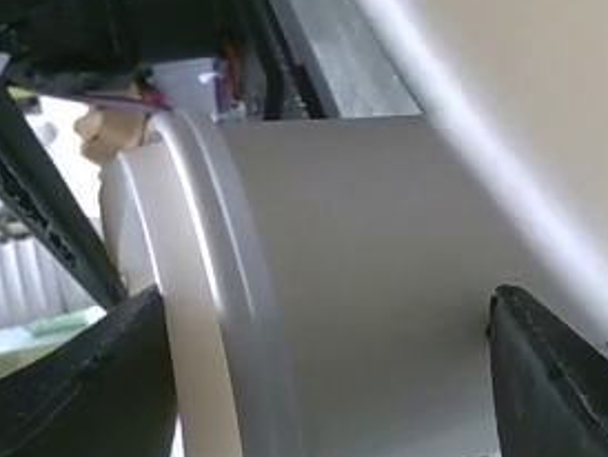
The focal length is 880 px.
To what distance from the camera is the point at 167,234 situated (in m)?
0.14

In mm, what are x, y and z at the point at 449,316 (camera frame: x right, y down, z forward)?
(25, 15, 148)

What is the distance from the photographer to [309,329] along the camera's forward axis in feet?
0.45

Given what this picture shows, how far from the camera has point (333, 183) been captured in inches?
5.96

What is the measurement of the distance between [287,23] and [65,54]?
0.437 feet

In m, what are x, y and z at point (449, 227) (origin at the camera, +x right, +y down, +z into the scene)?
(0.026, 0.000, 0.154)

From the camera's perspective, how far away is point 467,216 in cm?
15.7

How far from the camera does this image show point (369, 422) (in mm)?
145

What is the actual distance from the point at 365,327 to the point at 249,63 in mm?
386

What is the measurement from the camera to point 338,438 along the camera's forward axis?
143 mm

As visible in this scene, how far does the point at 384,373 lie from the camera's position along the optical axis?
14.4 centimetres

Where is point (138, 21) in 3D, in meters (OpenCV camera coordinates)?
(-0.098, -0.125, 0.528)

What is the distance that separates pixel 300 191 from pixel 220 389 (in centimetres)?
3.5

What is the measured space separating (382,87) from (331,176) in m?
0.20

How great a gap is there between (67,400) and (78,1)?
44.6cm

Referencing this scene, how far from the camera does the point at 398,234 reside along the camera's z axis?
149mm

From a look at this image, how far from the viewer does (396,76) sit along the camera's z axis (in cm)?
33.1

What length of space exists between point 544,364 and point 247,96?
440 mm
